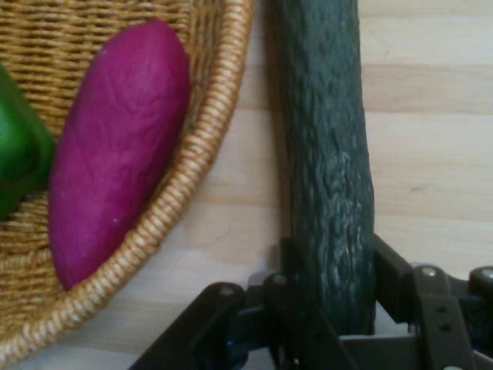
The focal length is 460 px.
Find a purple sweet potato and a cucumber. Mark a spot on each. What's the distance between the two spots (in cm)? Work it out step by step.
Purple sweet potato: pixel (116, 154), depth ≈ 18.5 cm
Cucumber: pixel (327, 154), depth ≈ 16.7 cm
Gap across the image ≈ 8.0 cm
Depth gap = 18.5 − 16.7 = 1.8 cm
Total distance = √(gap across the image² + depth gap²) = √(8.0² + 1.8²) = 8.2 cm
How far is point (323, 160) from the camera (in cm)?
16.7
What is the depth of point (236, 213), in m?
0.217
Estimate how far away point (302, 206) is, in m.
0.167
